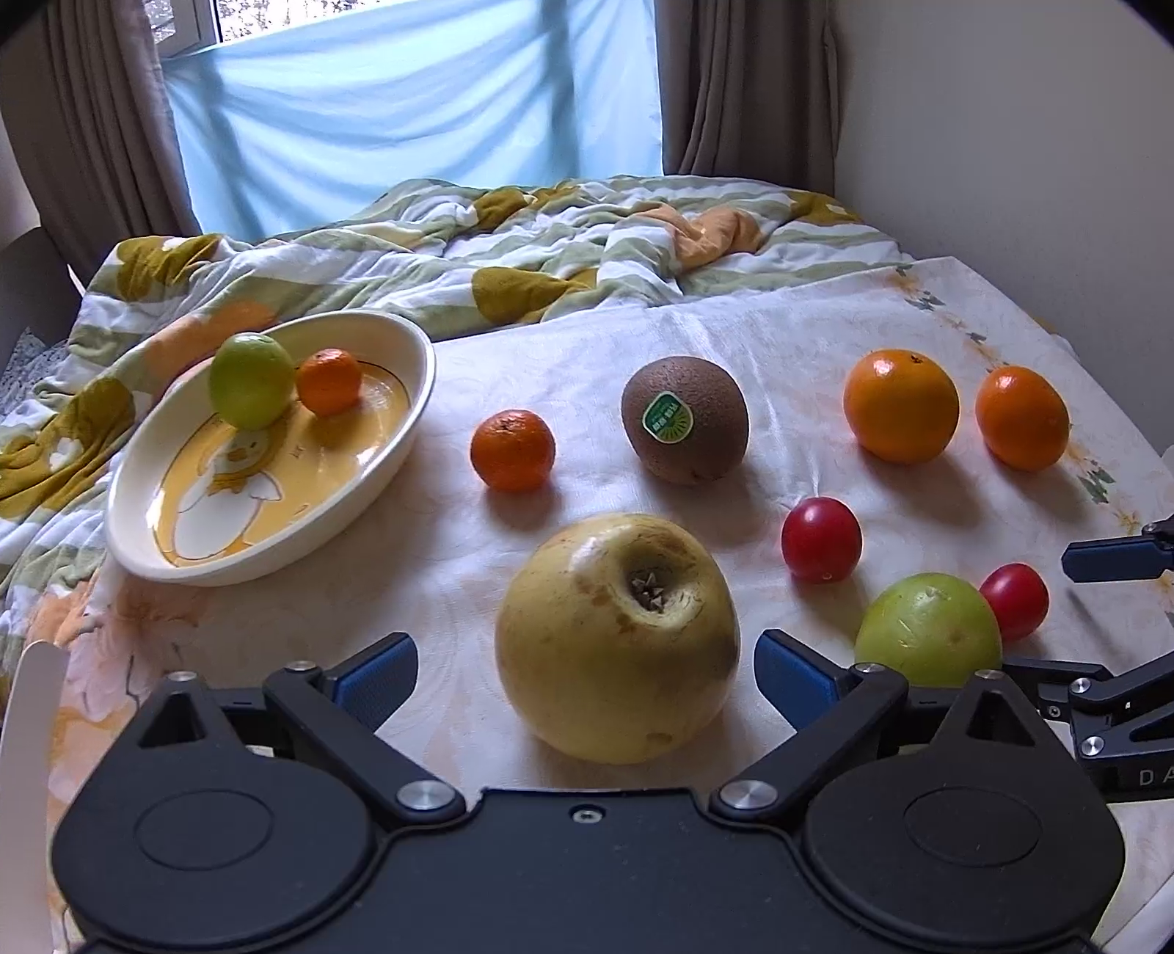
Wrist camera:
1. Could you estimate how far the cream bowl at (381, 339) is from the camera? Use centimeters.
about 28.1 cm
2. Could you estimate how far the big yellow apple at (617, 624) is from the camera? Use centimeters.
about 11.9 cm
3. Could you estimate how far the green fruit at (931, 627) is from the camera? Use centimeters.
about 12.9 cm
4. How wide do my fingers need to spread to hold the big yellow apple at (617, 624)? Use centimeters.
about 6.1 cm
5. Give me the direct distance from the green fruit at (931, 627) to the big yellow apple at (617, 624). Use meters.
about 0.091 m
